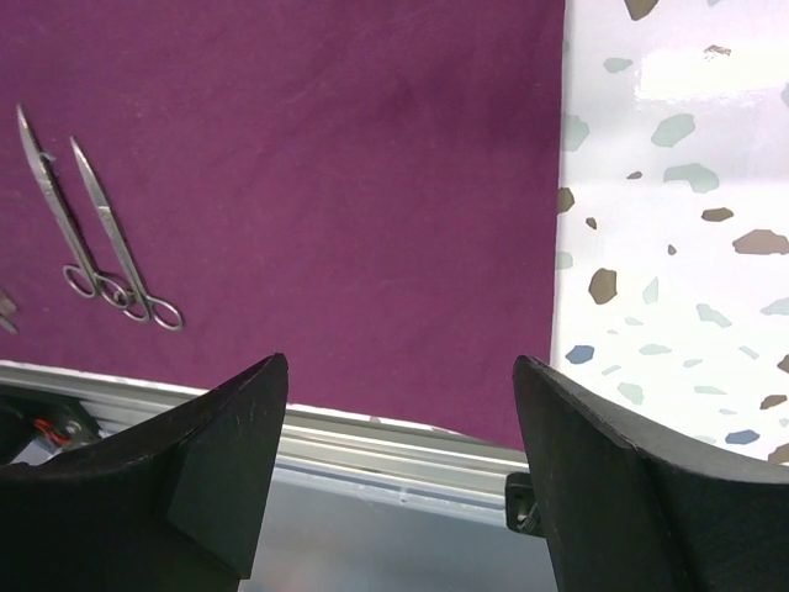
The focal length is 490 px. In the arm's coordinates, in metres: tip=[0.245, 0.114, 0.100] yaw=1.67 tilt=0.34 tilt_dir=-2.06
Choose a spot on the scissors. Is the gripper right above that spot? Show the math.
Scissors: pixel (149, 302)
Where the gripper would land: (459, 220)
Error right in the picture ≈ -0.202 m
Error up in the picture ≈ -0.095 m
Picture right, in the arm's axes = (cos(yaw), sin(yaw)) = (cos(1.67), sin(1.67)) = (-0.099, 0.995)
Picture up, in the arm's axes = (-sin(yaw), cos(yaw)) = (-0.995, -0.099)
Move = error right × picture right + error up × picture up = -0.202 × (-0.099, 0.995) + (-0.095) × (-0.995, -0.099) = (0.115, -0.192) m
Target = tip + move = (0.245, 0.114) + (0.115, -0.192) = (0.360, -0.078) m
Length of the move = √(0.115² + (-0.192)²) = 0.224 m
Lined up (within 0.02 m)? 0.224 ≥ 0.02, so no
